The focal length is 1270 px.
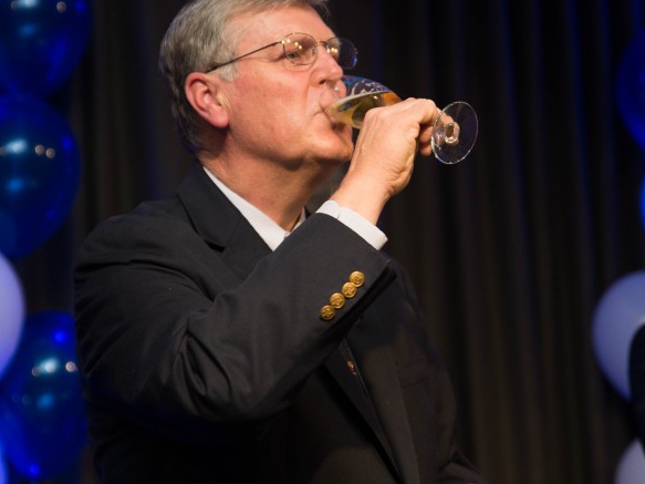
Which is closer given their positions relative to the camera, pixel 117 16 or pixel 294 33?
pixel 294 33

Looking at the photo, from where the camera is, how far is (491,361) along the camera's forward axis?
4034 mm

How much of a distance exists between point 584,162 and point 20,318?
77.8 inches

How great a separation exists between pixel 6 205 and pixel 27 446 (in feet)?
1.97

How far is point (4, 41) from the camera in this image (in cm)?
330

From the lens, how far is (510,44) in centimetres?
419

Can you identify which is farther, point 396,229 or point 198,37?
point 396,229

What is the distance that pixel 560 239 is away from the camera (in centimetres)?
421

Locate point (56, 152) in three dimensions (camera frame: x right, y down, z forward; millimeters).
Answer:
(-670, -227, 3234)

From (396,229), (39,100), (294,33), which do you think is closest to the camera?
(294,33)

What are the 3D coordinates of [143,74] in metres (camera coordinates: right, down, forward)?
(-0.53, -0.49, 3.77)

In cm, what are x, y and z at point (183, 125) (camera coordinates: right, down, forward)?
(-23, -19, 213)

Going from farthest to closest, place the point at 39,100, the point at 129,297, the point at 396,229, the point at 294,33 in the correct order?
the point at 396,229 → the point at 39,100 → the point at 294,33 → the point at 129,297

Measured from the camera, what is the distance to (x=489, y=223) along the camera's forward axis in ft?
13.5

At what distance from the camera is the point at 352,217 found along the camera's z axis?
1617 millimetres

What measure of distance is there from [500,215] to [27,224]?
160 cm

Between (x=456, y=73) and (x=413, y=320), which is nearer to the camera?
(x=413, y=320)

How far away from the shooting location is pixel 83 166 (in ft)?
12.3

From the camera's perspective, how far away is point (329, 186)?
2.33 meters

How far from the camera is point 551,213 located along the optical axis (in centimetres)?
421

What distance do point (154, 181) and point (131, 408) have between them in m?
2.15

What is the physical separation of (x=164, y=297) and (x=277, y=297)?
0.19m

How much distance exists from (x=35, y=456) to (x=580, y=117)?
210cm
